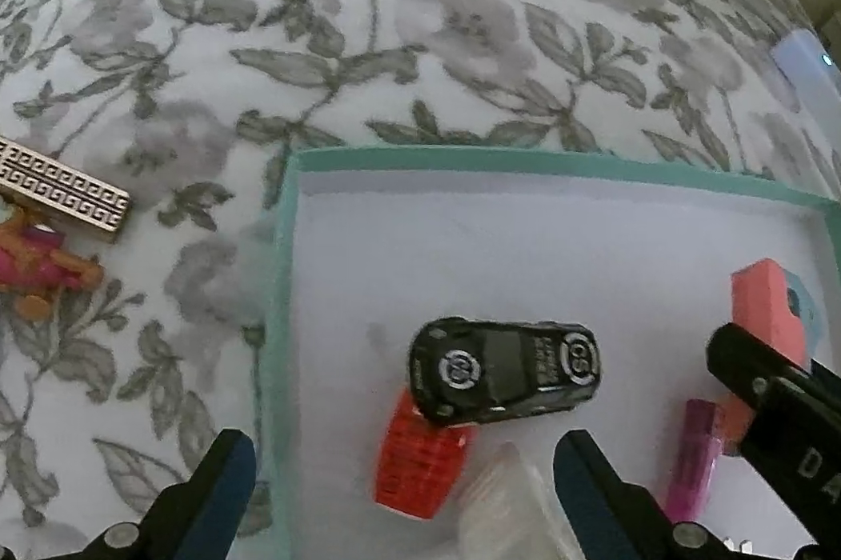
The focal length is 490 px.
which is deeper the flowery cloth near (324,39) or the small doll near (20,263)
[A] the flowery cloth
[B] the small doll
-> [A] the flowery cloth
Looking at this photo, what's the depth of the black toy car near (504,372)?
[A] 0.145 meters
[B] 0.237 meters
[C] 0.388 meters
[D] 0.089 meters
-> [A] 0.145 meters
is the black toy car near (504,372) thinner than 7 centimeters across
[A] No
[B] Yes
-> [B] Yes
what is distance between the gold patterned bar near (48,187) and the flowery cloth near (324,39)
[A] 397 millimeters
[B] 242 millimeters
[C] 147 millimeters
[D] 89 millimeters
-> [C] 147 millimeters
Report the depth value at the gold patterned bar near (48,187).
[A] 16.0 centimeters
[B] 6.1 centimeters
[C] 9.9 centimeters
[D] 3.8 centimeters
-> [A] 16.0 centimeters
